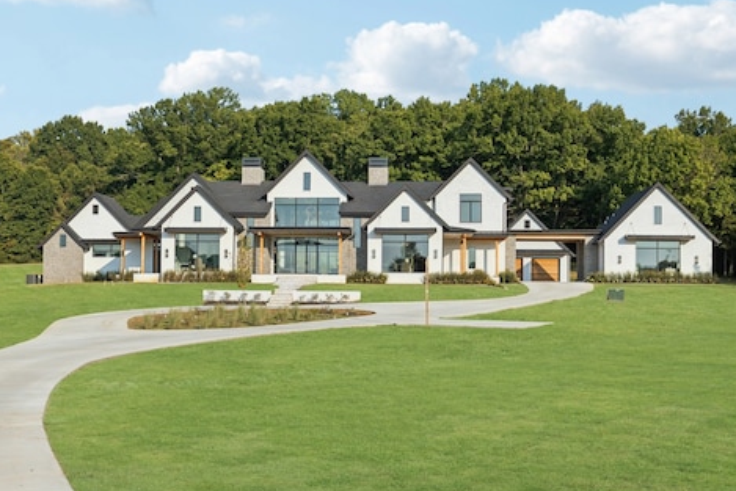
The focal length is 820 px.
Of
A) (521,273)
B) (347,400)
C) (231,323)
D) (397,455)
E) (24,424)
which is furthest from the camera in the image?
(521,273)

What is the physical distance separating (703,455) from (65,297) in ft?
113

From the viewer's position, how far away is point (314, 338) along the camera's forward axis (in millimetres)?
23286

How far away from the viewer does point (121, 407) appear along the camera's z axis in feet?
40.8

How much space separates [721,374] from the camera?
652 inches

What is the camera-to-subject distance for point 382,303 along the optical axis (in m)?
36.8

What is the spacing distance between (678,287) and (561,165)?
26.8m

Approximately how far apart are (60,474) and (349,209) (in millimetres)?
46591

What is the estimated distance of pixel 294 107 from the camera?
263ft

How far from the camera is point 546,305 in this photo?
116 feet

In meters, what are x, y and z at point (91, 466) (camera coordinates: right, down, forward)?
(-2.93, 2.35, 8.58)

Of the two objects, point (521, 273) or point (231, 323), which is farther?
point (521, 273)

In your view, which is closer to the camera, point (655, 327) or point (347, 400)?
point (347, 400)

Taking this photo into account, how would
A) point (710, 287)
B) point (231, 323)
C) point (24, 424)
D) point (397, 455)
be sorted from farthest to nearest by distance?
point (710, 287) > point (231, 323) > point (24, 424) > point (397, 455)

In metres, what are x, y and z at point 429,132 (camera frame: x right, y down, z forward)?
(5.77, -10.65, 77.76)

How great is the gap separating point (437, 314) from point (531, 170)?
4575cm

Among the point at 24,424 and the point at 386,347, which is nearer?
the point at 24,424

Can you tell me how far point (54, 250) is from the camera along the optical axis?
2226 inches

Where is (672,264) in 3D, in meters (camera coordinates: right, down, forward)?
(20.65, 1.29, 55.98)

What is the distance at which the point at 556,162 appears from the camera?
73.2m

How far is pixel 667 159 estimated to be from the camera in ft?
211

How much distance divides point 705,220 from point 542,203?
15998 mm

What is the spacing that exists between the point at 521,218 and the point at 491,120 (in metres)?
15.1
